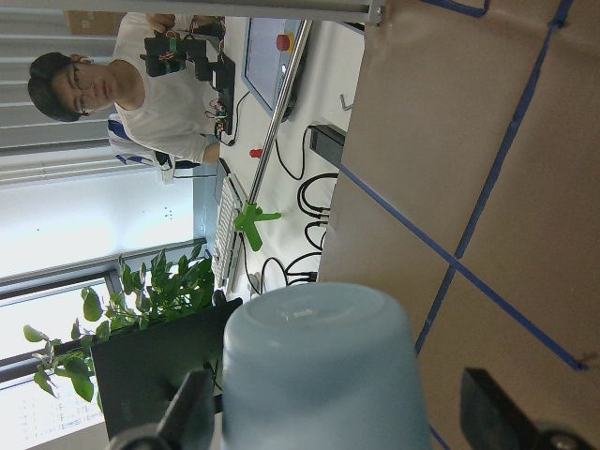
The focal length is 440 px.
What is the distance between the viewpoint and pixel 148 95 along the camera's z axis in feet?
4.56

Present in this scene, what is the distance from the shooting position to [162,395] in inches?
39.97

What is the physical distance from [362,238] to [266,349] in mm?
530

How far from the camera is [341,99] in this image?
0.74 m

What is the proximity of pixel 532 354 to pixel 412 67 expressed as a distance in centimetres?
33.0

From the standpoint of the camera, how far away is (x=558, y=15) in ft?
1.15

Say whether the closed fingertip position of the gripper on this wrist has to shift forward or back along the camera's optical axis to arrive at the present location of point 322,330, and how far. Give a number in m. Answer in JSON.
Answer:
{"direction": "back", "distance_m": 0.035}

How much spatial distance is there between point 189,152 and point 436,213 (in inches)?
48.53

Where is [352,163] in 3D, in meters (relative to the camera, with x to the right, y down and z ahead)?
(0.072, -0.089, 0.628)

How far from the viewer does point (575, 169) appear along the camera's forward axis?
363mm

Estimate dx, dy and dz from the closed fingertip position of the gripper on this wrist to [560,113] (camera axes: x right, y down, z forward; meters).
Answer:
(0.205, -0.151, 0.205)

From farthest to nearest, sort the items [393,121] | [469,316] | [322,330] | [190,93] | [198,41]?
[190,93]
[198,41]
[393,121]
[469,316]
[322,330]

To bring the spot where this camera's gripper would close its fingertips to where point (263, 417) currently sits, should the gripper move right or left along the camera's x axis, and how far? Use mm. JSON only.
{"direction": "left", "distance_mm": 22}

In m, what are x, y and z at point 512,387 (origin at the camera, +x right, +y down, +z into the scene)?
(0.223, 0.172, 0.460)

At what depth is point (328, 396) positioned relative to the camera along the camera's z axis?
0.12 metres

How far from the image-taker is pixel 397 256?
58.2 centimetres

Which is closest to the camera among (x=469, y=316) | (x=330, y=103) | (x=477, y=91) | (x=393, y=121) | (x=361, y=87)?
(x=477, y=91)

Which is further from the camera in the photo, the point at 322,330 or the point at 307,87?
the point at 307,87

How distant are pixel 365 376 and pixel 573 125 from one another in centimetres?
33.7

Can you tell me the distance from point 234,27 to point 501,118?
825 mm

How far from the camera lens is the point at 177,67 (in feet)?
3.77

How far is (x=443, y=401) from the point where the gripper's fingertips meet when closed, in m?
0.46

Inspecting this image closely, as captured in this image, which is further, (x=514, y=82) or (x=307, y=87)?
(x=307, y=87)

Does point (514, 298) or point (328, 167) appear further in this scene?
point (328, 167)

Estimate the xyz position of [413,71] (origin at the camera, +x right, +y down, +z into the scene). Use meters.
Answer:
(0.127, -0.174, 0.495)

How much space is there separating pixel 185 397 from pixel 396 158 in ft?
1.53

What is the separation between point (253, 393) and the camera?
12.2 centimetres
